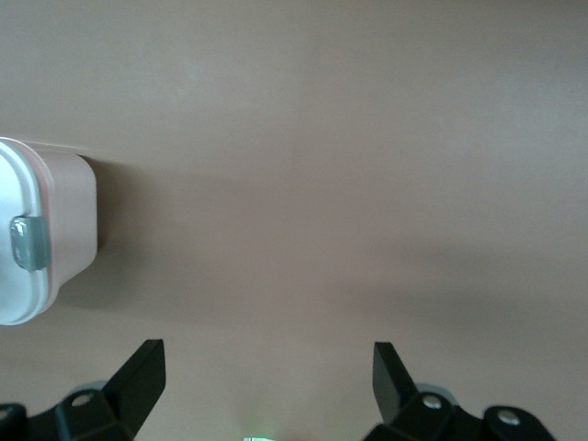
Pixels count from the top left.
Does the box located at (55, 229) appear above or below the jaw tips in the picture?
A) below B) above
B
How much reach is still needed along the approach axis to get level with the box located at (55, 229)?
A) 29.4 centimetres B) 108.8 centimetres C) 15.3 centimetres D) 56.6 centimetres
A
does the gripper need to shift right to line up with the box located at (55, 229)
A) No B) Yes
A
